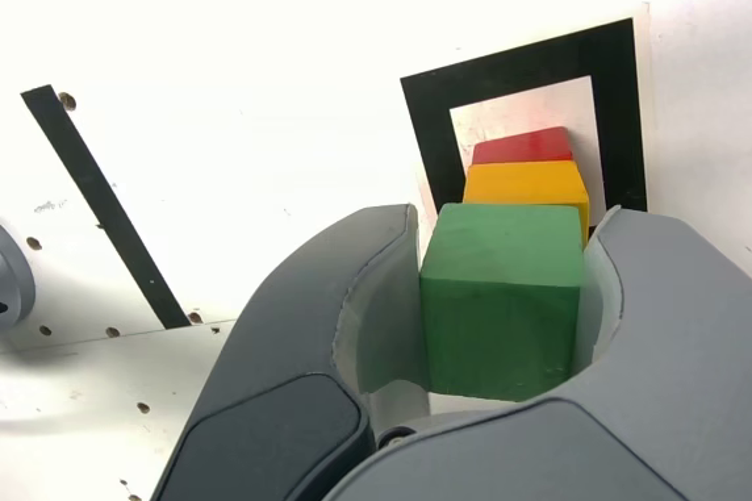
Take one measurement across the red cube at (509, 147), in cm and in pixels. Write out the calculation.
Actual span: about 4.2 cm
Edges: (474, 150), (569, 143)
Apparent span = sqrt((569 - 474)^2 + (150 - 143)^2) = 95 px
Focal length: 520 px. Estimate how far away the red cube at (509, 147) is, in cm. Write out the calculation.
Depth = focal length * actual span / apparent span = 520 * 4.2 / 95 = 23.0 cm
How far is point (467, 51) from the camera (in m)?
0.22
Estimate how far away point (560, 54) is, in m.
0.21
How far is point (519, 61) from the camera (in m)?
0.22
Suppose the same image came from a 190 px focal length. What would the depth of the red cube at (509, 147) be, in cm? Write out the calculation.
Depth = focal length * actual span / apparent span = 190 * 4.2 / 95 = 8.4 cm
